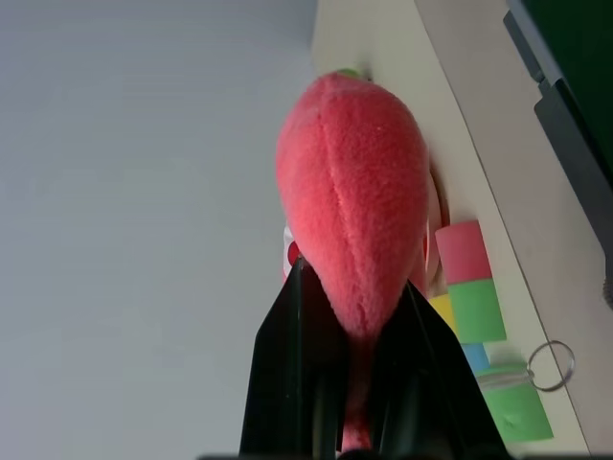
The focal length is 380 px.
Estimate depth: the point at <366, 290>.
Maybe 6 cm.
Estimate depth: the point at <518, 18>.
Maybe 15 cm.
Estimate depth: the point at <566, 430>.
Maybe 23 cm.
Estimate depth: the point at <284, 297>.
Maybe 7 cm.
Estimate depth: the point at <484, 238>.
Maybe 29 cm.
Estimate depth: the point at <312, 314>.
Maybe 6 cm.
